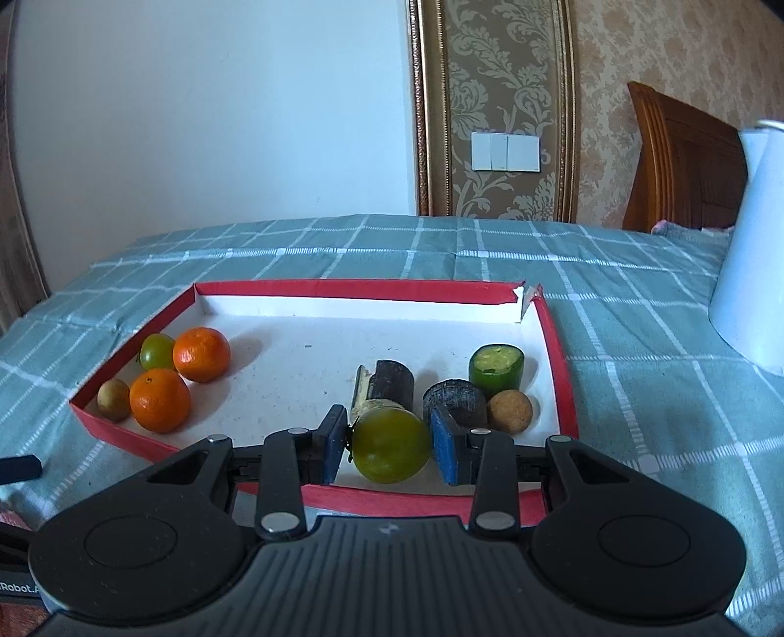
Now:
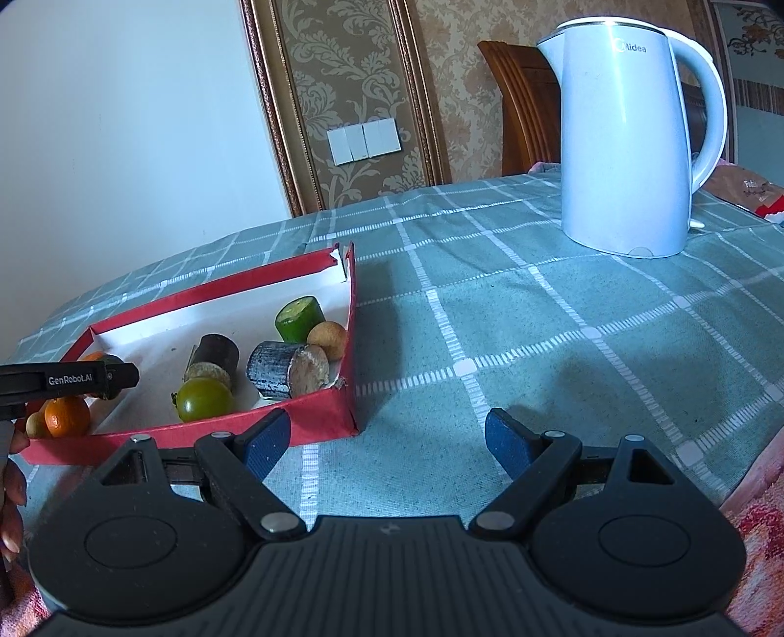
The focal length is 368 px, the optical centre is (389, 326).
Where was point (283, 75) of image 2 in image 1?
[438, 62]
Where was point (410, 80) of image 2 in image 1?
[562, 103]
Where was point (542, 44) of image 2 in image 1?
[744, 134]
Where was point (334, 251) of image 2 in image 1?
[519, 288]
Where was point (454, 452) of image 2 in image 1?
hidden
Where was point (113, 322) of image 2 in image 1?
[227, 287]
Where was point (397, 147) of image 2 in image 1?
[536, 168]
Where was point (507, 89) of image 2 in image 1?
[649, 138]
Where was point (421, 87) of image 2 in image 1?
[570, 113]
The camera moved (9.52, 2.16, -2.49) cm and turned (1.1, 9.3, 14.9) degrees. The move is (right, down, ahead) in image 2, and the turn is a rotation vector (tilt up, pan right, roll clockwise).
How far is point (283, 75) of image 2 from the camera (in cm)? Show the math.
Same point in image 1: (438, 62)
Lens distortion: too large to triangulate
Depth by eye ≈ 66.0 cm
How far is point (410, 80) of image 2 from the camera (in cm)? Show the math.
Same point in image 1: (562, 103)
Lens distortion: too large to triangulate
Depth by eye ≈ 77.4 cm
